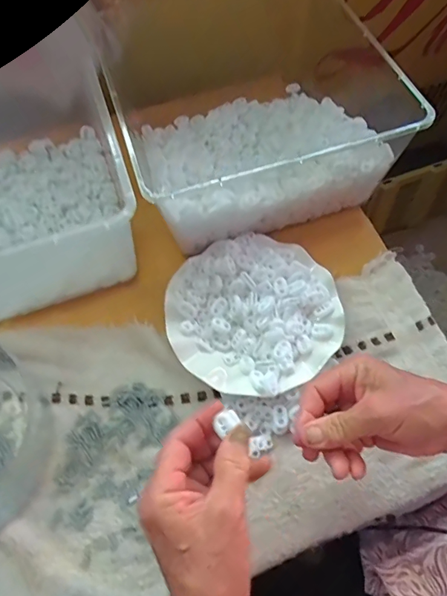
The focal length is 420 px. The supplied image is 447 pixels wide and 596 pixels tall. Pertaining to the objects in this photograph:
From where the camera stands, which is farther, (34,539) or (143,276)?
(143,276)

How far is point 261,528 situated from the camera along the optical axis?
386mm

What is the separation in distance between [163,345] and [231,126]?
0.322 m

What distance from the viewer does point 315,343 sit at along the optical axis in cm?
43.5

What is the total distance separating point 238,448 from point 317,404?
7.8cm

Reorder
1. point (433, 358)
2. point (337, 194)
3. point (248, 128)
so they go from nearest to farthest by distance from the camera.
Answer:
point (433, 358), point (337, 194), point (248, 128)

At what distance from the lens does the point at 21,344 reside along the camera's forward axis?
47.4cm

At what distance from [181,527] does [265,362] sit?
19.5 centimetres

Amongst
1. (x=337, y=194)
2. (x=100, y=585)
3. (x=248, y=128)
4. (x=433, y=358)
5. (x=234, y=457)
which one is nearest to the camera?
(x=234, y=457)

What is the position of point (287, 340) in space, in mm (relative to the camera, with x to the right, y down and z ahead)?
(66, 43, 430)

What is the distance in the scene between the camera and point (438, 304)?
98.6 centimetres

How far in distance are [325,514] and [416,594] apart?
8.7cm

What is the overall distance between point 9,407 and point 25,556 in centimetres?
13.5

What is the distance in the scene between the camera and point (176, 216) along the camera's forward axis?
0.427m

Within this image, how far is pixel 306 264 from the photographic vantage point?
47.4 centimetres

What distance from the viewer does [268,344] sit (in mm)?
436

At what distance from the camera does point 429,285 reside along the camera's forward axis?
3.272 ft

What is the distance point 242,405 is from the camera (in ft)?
1.389

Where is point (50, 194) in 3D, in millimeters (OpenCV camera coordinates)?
(-212, -127, 523)

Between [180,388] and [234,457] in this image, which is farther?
[180,388]

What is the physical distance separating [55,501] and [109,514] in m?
0.051

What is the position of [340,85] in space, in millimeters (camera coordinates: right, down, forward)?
(219, -398, 770)

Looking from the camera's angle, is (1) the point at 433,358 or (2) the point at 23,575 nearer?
(2) the point at 23,575
